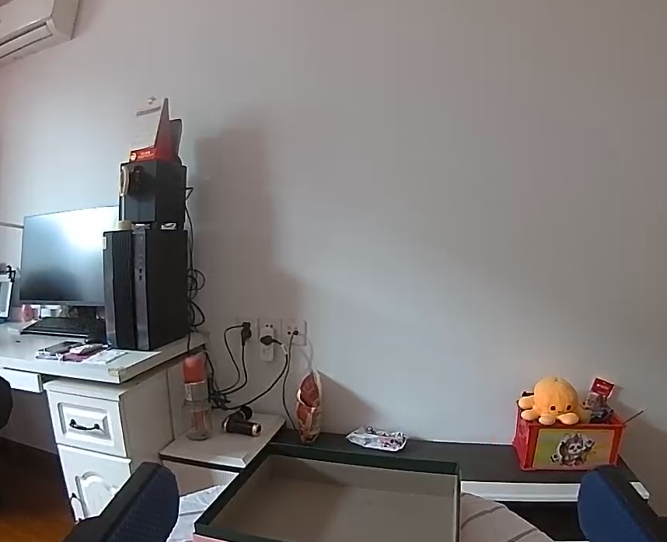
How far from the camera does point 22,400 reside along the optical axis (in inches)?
77.01

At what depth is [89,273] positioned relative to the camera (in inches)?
63.41

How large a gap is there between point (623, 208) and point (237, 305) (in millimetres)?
1379

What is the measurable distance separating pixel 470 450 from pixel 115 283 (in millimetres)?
1247

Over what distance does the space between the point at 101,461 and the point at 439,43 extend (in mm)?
1710

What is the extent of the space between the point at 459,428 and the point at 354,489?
1.005 metres

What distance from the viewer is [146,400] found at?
1280 mm

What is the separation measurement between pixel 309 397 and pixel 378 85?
107.5cm

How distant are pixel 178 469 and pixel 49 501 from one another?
86.2 centimetres

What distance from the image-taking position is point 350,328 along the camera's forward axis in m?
1.588

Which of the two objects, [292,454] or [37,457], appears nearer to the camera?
[292,454]

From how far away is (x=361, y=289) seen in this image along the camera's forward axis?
5.179 feet

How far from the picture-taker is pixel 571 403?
125.9 centimetres

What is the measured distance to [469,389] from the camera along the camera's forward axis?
1.513 m

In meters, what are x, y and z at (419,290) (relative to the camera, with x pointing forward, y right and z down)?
(1.542, 0.278, 0.062)

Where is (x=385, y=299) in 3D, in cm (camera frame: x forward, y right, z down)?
(156.3, 17.1, 9.4)

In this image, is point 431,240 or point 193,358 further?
point 431,240

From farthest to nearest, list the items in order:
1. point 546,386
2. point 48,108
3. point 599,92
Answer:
point 48,108
point 599,92
point 546,386

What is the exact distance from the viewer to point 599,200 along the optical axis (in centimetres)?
141.8

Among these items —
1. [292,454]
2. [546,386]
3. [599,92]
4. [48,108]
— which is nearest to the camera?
[292,454]

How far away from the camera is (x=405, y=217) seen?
1.547 metres

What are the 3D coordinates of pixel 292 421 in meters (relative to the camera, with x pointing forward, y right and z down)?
(1.622, -0.148, 0.521)

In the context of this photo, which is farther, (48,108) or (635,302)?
(48,108)
